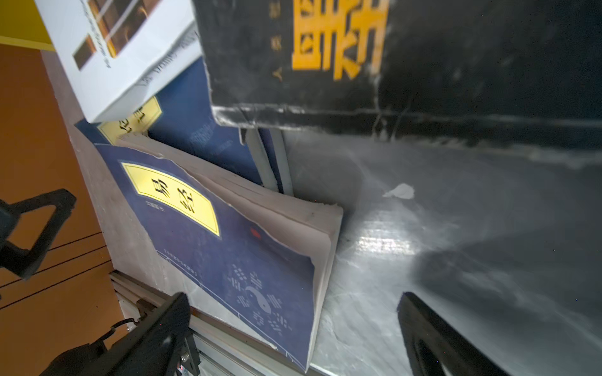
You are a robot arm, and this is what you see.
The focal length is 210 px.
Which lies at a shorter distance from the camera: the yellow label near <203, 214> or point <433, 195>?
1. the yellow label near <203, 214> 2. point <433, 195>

2. point <433, 195>

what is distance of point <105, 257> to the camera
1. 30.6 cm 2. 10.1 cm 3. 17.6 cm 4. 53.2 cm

4. 53.2 cm

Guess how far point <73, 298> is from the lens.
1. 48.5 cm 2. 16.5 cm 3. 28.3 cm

1. 48.5 cm

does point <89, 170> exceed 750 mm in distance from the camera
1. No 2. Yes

1. No

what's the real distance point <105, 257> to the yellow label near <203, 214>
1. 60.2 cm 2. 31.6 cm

1. 60.2 cm

